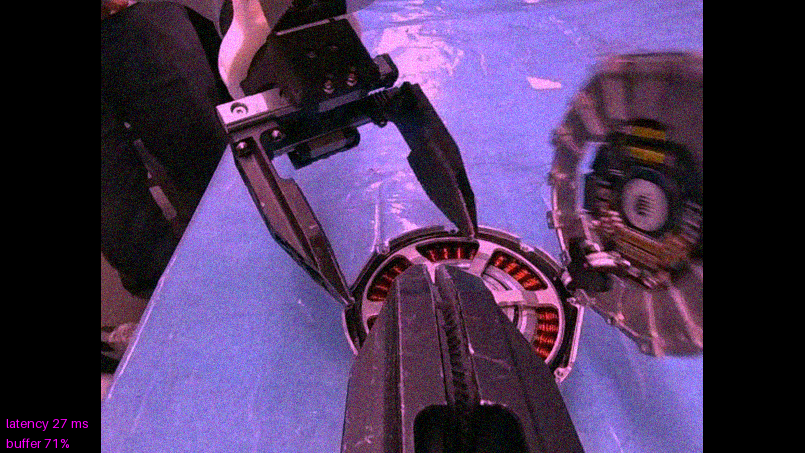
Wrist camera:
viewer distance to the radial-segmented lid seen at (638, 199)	13 cm
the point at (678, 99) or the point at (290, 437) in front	the point at (678, 99)
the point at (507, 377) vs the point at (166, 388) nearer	the point at (507, 377)
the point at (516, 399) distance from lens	6 cm
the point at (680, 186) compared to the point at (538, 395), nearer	the point at (538, 395)
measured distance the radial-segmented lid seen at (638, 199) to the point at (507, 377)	9 cm
